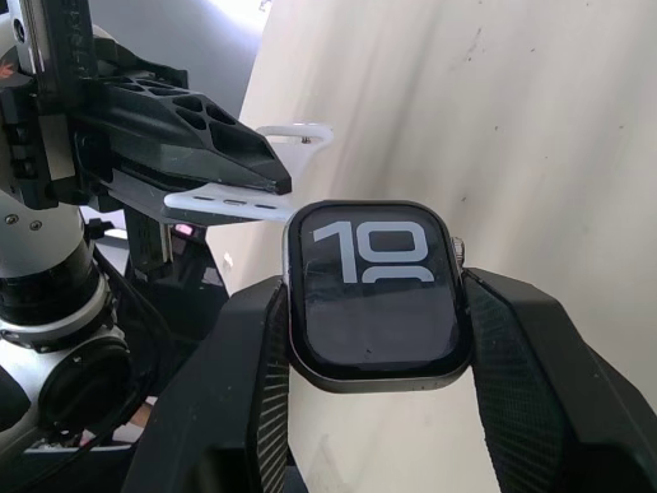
Where along the depth axis is the point at (635, 268), counting from the camera in cm? Number only.
12.6

Give me the depth of the point at (358, 428). In cm, please. Number only.
23.3

The point at (298, 278) or the point at (120, 385), which one's closer?
point at (298, 278)

Please report the distance between the lens and the point at (628, 322). In cm, please. Number only.
12.4

Which of these two is further from the camera: the point at (651, 29), the point at (501, 45)?
point at (501, 45)

Measure the straight-line distance from the point at (628, 322) to the point at (651, 29). In cm, please. Number only.
8.2

